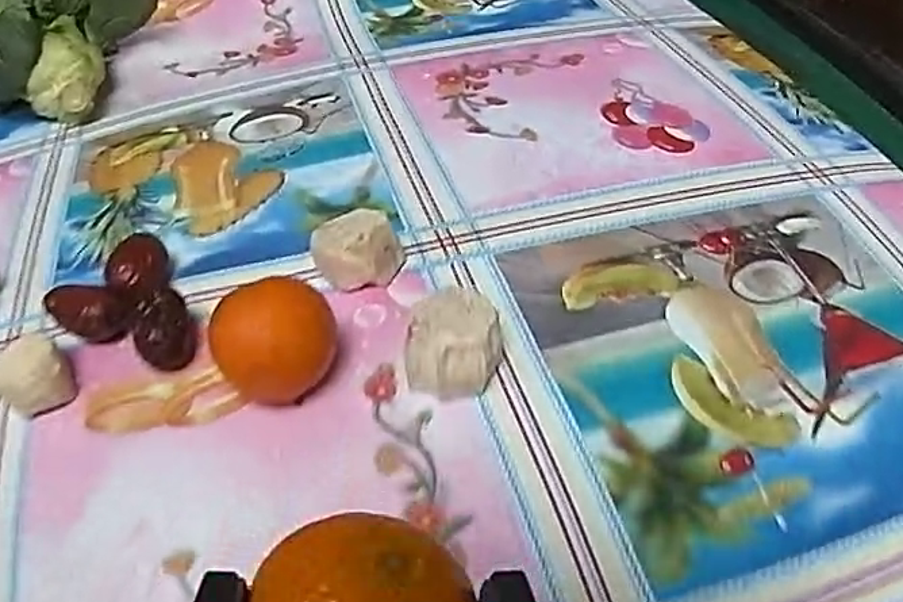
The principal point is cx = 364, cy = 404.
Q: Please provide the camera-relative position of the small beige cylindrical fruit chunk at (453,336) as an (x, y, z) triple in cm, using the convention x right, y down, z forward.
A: (2.3, -1.3, 20.1)
